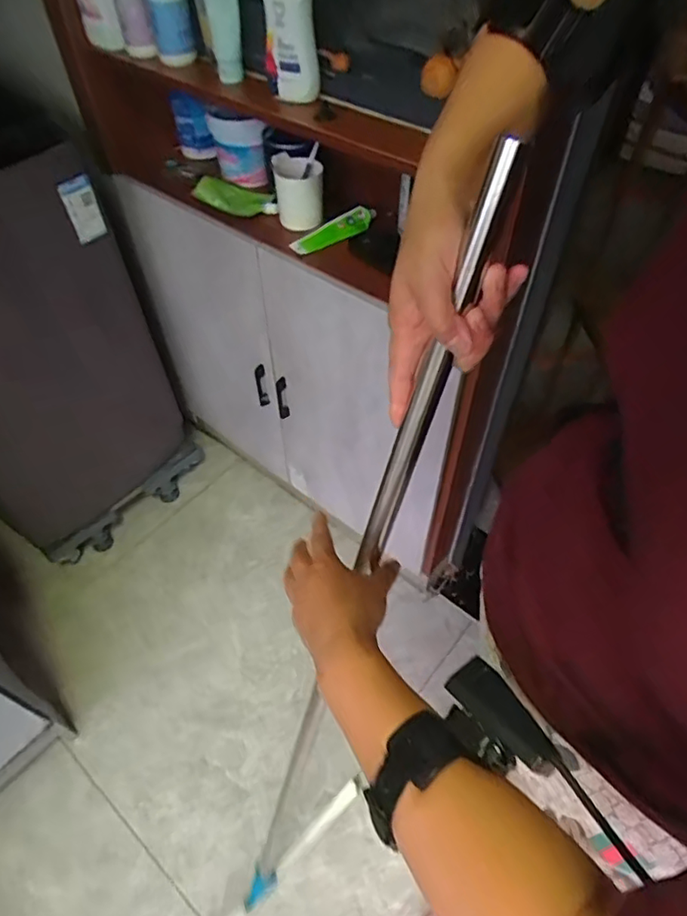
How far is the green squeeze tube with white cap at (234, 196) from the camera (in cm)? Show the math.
Edges: (194, 187), (277, 213)
Actual size ~ 16.3 cm
Apparent size = sqrt((277 - 194)**2 + (213 - 187)**2) = 87 px
Focal length ~ 560 px
Distance from the camera = focal length * actual size / apparent size = 560 * 16.3 / 87 = 104.9 cm
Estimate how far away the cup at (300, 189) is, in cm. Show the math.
Edges: (297, 156), (297, 232)
Actual size ~ 13.4 cm
Apparent size = 232 - 156 = 76 px
Distance from the camera = focal length * actual size / apparent size = 560 * 13.4 / 76 = 98.7 cm
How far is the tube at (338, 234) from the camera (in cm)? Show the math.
Edges: (295, 254), (375, 211)
Actual size ~ 15.9 cm
Apparent size = sqrt((375 - 295)**2 + (254 - 211)**2) = 91 px
Distance from the camera = focal length * actual size / apparent size = 560 * 15.9 / 91 = 97.8 cm
